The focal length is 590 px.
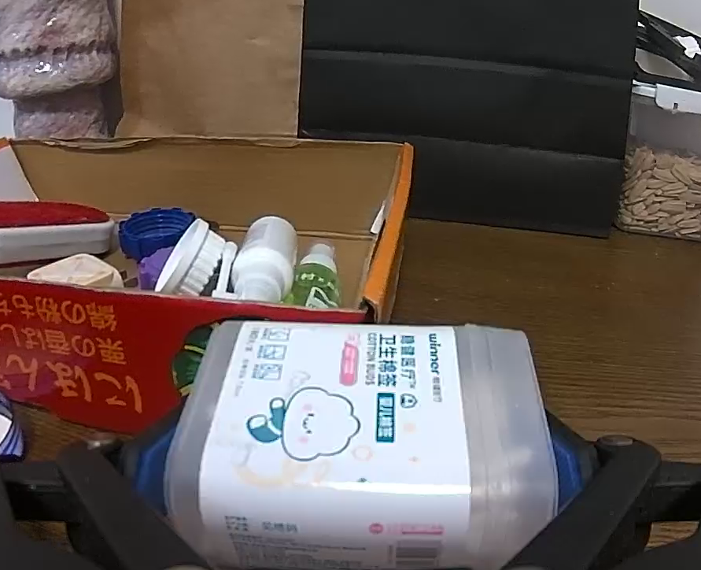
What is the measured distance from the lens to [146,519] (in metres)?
0.07

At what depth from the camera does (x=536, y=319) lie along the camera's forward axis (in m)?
0.32

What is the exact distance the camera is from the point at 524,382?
0.12 metres

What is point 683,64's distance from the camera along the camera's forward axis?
367 millimetres

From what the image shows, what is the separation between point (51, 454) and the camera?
0.21m

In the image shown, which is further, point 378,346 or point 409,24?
point 409,24

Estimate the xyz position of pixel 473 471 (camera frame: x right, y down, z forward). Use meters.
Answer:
(0.022, 0.033, 0.100)

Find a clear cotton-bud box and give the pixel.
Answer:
(359, 436)

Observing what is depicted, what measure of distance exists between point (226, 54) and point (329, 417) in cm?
43.5

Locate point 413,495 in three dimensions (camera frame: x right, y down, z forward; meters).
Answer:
(0.011, 0.037, 0.097)

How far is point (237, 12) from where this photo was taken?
18.02 inches

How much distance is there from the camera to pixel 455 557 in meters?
0.10

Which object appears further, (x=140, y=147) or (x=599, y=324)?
(x=140, y=147)

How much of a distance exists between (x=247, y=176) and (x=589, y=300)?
0.24m

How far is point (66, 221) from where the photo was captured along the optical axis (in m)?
0.33

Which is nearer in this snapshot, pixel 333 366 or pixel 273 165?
pixel 333 366

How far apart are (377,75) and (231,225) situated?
0.16 metres
